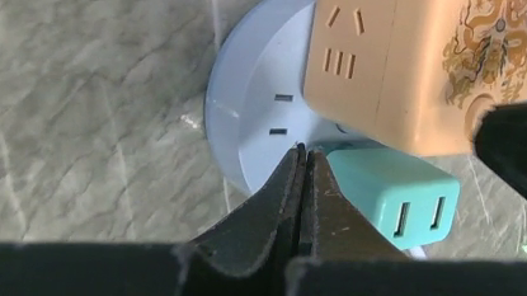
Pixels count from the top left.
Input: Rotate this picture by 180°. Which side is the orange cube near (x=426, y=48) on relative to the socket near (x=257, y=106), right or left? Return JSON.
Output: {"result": "left"}
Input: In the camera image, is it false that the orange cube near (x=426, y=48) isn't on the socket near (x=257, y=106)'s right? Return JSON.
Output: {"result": "yes"}
